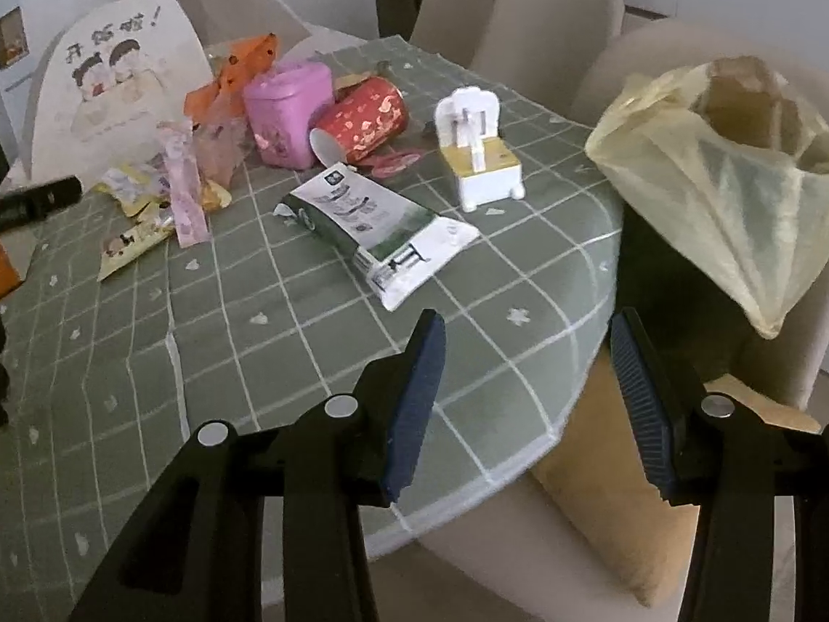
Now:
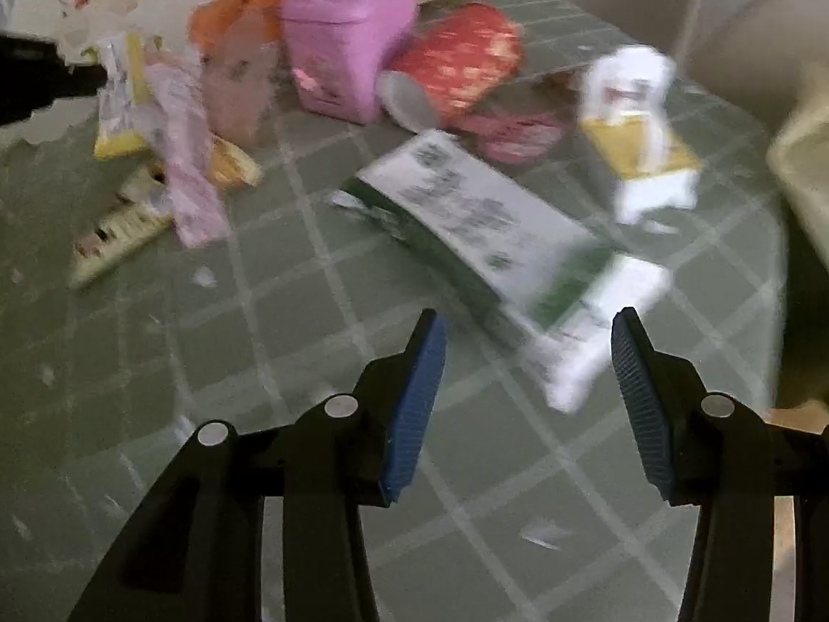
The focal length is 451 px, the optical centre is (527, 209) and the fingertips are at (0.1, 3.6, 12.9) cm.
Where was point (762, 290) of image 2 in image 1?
[580, 247]
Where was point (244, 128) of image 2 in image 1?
[224, 175]
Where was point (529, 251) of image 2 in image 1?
[383, 221]
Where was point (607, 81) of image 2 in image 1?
[449, 115]
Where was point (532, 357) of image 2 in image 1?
[372, 276]
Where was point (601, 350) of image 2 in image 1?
[420, 274]
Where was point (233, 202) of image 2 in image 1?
[214, 220]
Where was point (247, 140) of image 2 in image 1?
[225, 182]
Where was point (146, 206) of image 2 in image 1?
[156, 220]
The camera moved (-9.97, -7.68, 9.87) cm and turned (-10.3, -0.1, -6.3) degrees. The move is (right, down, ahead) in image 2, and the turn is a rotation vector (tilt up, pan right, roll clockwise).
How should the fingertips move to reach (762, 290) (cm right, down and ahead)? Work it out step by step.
In image 1: (580, 247)
Lens distortion: too large to triangulate
Estimated depth ≈ 23.5 cm
Right of the camera ≈ 13.7 cm
Down from the camera ≈ 4.7 cm
From the fingertips = (right, down, depth) - fingertips = (13.7, 4.7, 23.5) - (0.1, 3.6, 12.9) = (13.6, 1.1, 10.6) cm
Would closing now pinch that exact spot? no
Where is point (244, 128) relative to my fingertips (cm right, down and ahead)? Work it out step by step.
In image 1: (224, 175)
Lens distortion: too large to triangulate
Estimated depth ≈ 24.7 cm
Right of the camera ≈ -18.4 cm
Down from the camera ≈ -5.3 cm
From the fingertips = (right, down, depth) - fingertips = (-18.4, -5.3, 24.7) - (0.1, 3.6, 12.9) = (-18.5, -8.9, 11.8) cm
Would closing now pinch that exact spot? no
